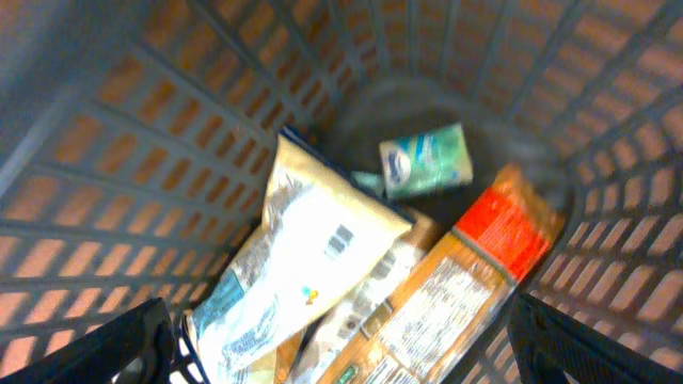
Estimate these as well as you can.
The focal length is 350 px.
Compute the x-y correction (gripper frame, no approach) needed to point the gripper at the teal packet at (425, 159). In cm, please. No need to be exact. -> You'd move 7 cm right and 4 cm down.
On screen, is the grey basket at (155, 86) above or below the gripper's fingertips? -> In the image, the grey basket at (155, 86) is above the gripper's fingertips.
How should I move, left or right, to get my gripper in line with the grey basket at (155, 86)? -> The answer is left.
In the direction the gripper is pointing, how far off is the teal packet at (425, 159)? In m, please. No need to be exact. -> The teal packet at (425, 159): 0.22 m.
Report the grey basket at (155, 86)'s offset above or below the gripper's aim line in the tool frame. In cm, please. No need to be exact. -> Shift 4 cm up.
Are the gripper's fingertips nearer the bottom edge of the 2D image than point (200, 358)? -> No.
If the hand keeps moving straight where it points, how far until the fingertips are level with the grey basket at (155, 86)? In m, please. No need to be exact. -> 0.11 m more.
